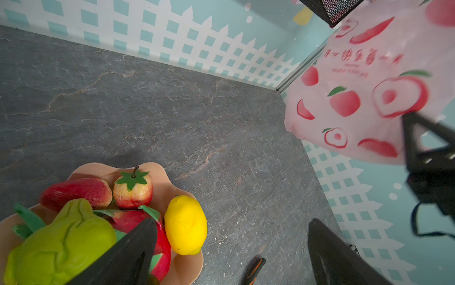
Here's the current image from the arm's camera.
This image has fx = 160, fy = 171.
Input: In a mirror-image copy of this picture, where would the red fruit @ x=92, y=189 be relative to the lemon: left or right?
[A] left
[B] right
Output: [B] right
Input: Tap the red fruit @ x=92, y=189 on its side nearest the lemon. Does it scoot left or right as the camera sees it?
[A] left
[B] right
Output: [A] left
